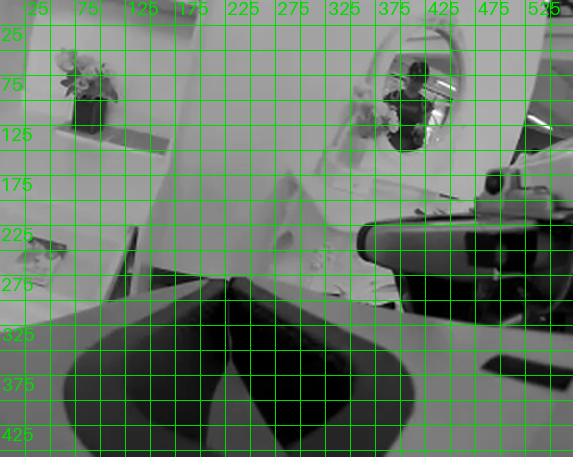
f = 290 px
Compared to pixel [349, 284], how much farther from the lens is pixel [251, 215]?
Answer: 29.0 cm
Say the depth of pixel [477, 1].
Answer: 102.4 cm
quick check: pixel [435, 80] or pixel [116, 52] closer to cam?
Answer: Pixel [116, 52]
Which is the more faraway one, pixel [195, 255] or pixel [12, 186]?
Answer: Pixel [195, 255]
